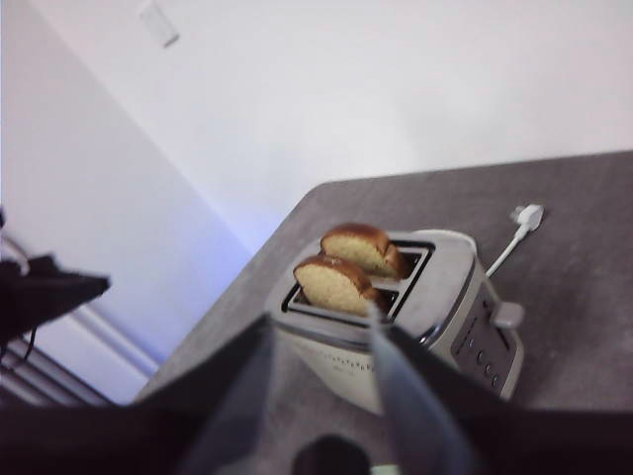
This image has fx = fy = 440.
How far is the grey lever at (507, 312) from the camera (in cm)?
42.3
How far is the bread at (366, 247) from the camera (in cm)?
50.7
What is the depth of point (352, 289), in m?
0.454
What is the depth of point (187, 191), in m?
1.677
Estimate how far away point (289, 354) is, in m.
0.754
